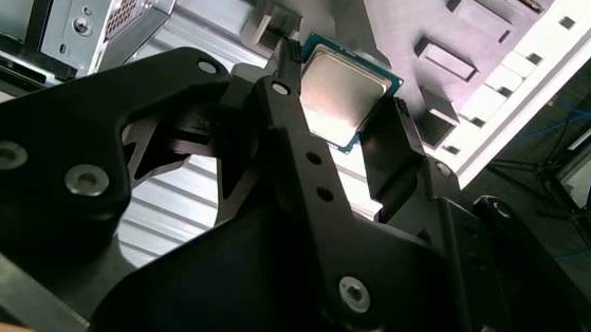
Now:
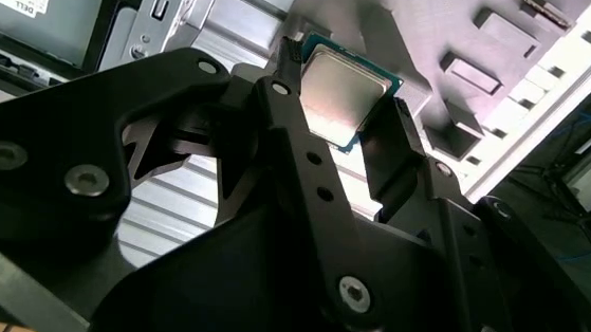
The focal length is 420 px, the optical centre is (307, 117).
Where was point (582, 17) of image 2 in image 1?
[557, 1]
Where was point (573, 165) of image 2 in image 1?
[567, 162]
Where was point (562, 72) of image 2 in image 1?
[540, 59]
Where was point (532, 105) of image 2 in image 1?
[510, 92]
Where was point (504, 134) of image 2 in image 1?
[483, 123]
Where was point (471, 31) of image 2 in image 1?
[444, 15]
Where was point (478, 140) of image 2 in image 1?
[453, 127]
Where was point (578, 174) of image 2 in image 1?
[572, 171]
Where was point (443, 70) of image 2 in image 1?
[417, 55]
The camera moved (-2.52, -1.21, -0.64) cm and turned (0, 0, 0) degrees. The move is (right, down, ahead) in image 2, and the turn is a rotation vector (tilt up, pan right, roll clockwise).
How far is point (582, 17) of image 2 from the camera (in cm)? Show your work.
Same point in image 1: (557, 1)
Lens distortion: small
With the camera's turn undone = (557, 1) rotated by (0, 0, 0) degrees = (557, 1)
Shift in x = 557 − 582 = -25 px
Pixels from centre = 557 − 307 = 250 px
Depth = (focal length × move right − pixels from centre × move ahead) ÷ shift = (420 × (-2.52) − 250 × (-0.64)) ÷ (-25) = (-1058.4 − (-160)) ÷ (-25) = -898.4 ÷ (-25) = 35.9 cm
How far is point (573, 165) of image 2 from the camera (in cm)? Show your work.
Same point in image 1: (567, 162)
Lens distortion: small
With the camera's turn undone = (567, 162) rotated by (0, 0, 0) degrees = (567, 162)
Shift in x = 567 − 573 = -6 px, too small to triangulate
Depth by eye ≈ 135.9 cm
